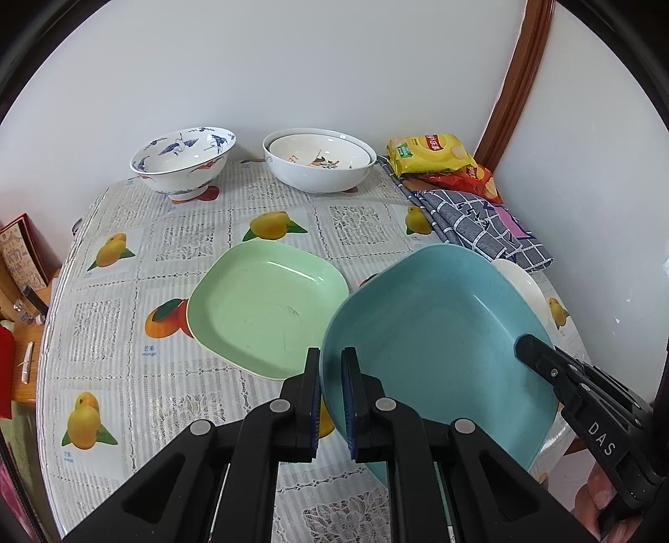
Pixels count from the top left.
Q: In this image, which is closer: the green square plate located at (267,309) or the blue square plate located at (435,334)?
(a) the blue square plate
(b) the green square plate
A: a
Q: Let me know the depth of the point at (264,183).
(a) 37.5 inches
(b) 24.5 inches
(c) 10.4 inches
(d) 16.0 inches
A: d
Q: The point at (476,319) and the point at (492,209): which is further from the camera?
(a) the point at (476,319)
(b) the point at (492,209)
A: b
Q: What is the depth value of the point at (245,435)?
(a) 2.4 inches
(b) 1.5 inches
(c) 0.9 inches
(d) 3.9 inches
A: a
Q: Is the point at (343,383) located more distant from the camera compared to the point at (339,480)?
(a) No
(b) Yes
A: a
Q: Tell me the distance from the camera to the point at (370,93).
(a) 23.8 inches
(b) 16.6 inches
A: b
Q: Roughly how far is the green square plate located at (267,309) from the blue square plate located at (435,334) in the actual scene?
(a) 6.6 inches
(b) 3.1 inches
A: a
